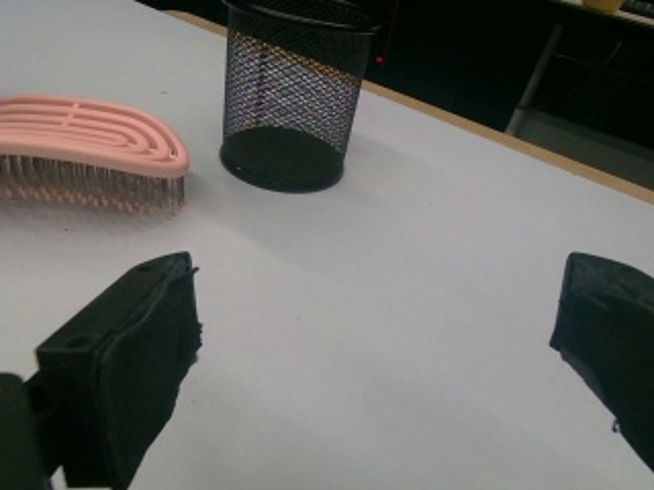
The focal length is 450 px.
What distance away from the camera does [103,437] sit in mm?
61

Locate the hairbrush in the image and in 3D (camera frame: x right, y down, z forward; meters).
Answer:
[50,127], at (-0.137, -0.058, 0.223)

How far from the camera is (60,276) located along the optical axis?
7.40 inches

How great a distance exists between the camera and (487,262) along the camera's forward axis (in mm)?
255

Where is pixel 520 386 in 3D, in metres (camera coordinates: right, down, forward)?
(0.083, 0.061, 0.187)

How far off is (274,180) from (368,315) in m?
0.110

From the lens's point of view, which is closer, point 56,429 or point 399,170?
point 56,429

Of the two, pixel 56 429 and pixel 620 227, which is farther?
pixel 620 227

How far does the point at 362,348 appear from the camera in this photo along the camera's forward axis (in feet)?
0.615

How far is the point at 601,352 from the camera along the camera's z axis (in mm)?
80

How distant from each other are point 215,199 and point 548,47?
154.0 centimetres

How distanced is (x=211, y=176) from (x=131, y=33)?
0.972 feet

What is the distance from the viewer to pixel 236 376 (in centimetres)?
16.5

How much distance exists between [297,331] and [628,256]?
23.9 centimetres

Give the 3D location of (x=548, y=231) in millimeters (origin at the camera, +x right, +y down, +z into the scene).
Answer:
(150, -9, 295)

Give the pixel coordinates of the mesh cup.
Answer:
[289,92]

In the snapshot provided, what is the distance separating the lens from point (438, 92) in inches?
67.35

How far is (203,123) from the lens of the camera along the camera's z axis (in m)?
0.331

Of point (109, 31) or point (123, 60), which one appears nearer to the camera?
point (123, 60)
